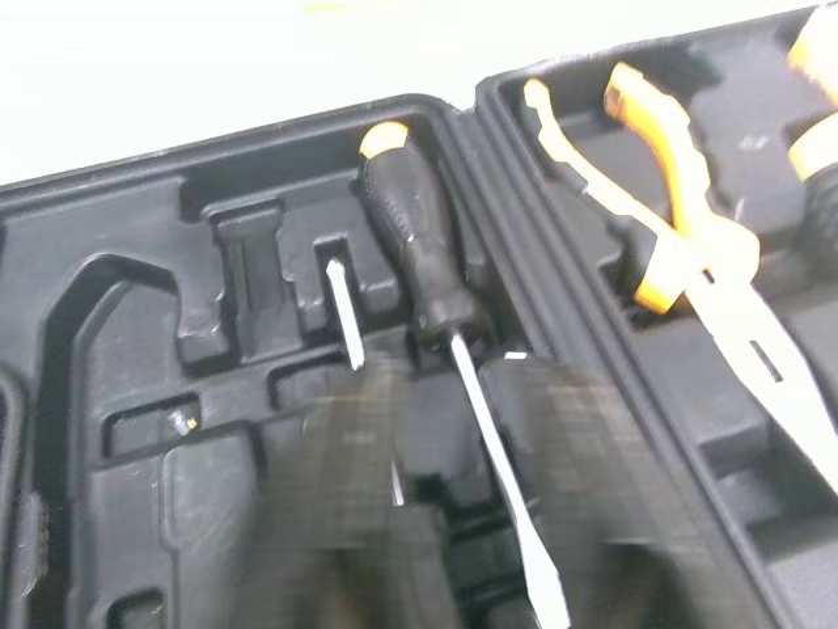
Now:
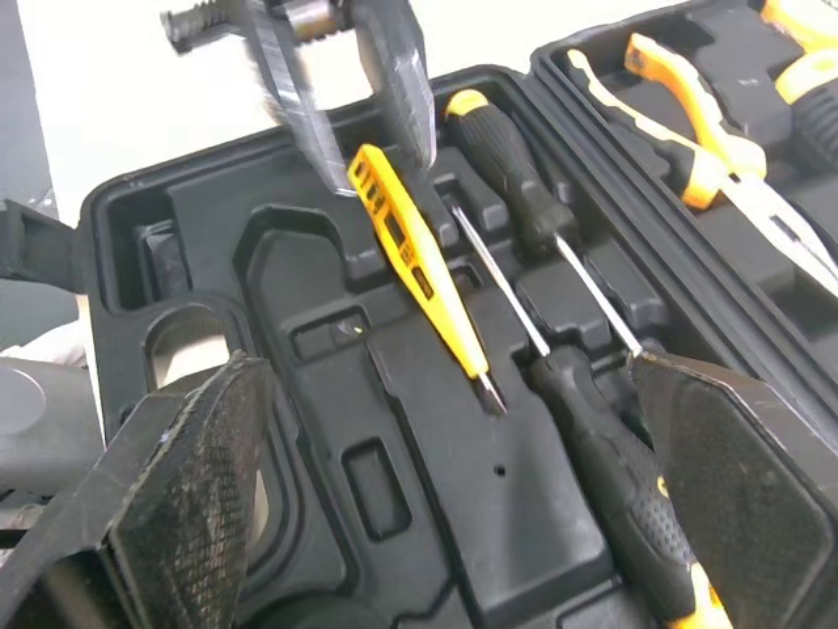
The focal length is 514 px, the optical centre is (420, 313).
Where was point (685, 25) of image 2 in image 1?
[685, 61]
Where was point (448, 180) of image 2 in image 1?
[334, 240]
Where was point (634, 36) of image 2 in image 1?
[618, 68]
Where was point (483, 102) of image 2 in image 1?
[400, 143]
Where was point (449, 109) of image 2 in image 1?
[361, 147]
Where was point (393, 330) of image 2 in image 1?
[205, 445]
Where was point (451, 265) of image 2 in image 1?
[315, 353]
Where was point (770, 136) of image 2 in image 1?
[772, 220]
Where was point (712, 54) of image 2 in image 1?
[714, 101]
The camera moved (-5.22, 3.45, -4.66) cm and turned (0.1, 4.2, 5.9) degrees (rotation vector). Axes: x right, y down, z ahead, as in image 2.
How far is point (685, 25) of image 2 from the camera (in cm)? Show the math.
In image 1: (685, 61)
Lens distortion: small
Corrected for the turn = (685, 61) rotated by (-0.1, -4.2, -5.9) degrees = (613, 47)
Shift in x = 613 - 685 = -72 px
Pixels from centre = 613 - 420 = 193 px
Depth = (focal length × move right - pixels from centre × move ahead) / shift = (514 × (-5.22) - 193 × (-4.66)) / (-72) = (-2683.08 - (-899.38)) / (-72) = -1783.7 / (-72) = 24.8 cm
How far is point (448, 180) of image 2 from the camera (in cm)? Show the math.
In image 1: (334, 240)
Lens distortion: small
Corrected for the turn = (334, 240) rotated by (-0.1, -4.2, -5.9) degrees = (288, 251)
Shift in x = 288 - 448 = -160 px
Pixels from centre = 288 - 420 = -132 px
Depth = (focal length × move right - pixels from centre × move ahead) / shift = (514 × (-5.22) - (-132) × (-4.66)) / (-160) = (-2683.08 - 615.12) / (-160) = -3298.2 / (-160) = 20.6 cm
